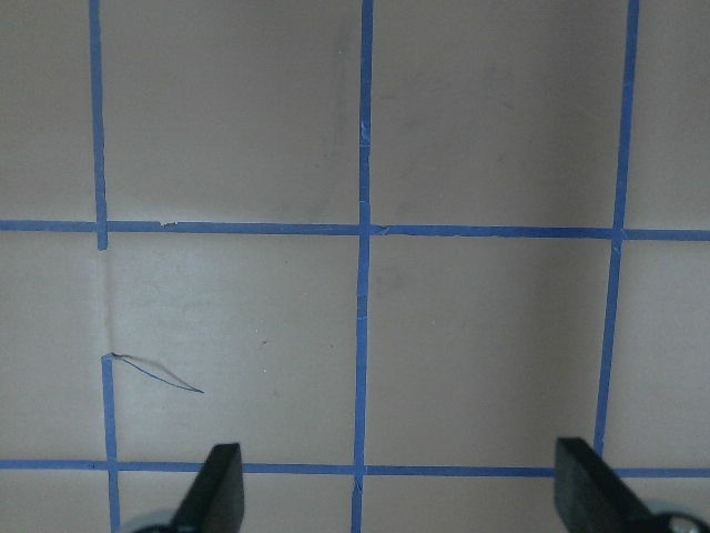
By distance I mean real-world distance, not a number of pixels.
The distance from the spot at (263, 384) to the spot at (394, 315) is 14.5 cm.
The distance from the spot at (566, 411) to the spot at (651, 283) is 14.8 cm.
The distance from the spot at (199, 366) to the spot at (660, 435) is 46.2 cm.
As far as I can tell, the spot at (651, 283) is 49.2 cm from the camera.
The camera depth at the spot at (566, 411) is 50.9 cm.
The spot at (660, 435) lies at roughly 51.3 cm from the camera.
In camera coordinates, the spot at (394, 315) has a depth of 49.5 cm.
